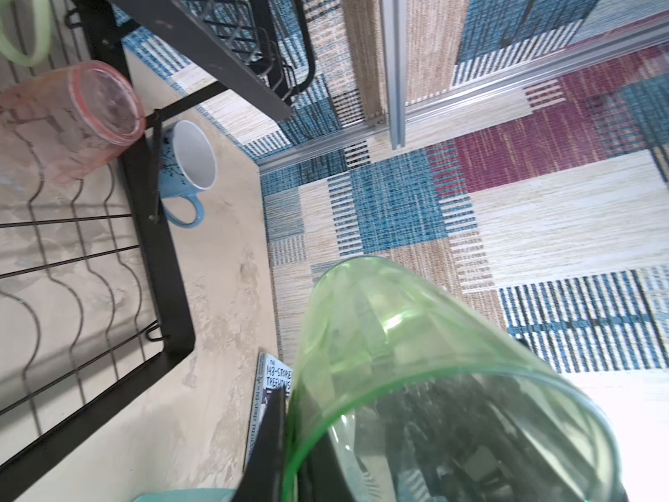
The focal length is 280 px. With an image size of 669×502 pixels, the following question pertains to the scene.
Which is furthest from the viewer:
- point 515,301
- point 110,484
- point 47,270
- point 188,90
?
point 515,301

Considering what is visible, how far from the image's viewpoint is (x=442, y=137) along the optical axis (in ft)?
2.351

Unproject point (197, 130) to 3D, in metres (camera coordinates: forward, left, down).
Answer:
(0.331, 0.175, -0.143)

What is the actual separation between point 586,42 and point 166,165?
32.31 inches

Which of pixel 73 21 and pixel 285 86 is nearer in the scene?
pixel 285 86

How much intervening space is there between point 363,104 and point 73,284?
65.3 cm

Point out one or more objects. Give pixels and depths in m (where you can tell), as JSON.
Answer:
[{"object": "pink tumbler", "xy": [81, 126], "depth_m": 0.184}, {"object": "translucent green tumbler", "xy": [428, 369]}, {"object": "blue flowered mug", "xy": [185, 164]}]

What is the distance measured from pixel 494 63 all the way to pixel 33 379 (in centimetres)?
86.8

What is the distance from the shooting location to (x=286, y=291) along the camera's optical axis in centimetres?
76.6

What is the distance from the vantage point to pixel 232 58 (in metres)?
0.142

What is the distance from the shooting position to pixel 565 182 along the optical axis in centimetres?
64.2

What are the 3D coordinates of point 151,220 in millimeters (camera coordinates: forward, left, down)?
(302, 216, -34)

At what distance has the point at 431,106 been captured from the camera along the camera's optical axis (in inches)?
28.03

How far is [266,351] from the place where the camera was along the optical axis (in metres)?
0.626

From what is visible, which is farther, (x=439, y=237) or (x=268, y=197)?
(x=268, y=197)

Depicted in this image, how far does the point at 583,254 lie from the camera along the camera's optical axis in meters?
0.620

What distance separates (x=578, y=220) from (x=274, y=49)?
663 millimetres

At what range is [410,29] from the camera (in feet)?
1.674
